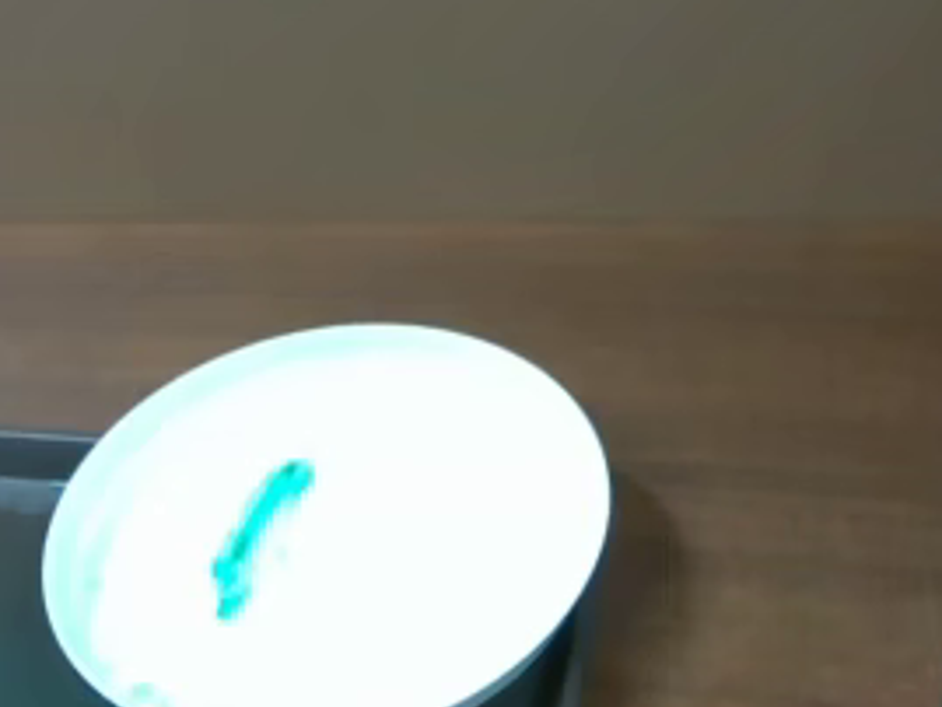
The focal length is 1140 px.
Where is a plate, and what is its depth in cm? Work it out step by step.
Pixel: (330, 526)
Edge pixels: (76, 667), (583, 414)
Size in the image = sqrt((583 - 76)**2 + (667 - 414)**2) = 567 px
True size ~ 17.7 cm
Distance = focal length * true size / size in the image = 1140 * 17.7 / 567 = 35.6 cm
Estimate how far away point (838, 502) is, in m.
0.392
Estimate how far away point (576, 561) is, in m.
0.337
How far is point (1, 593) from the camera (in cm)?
39.0
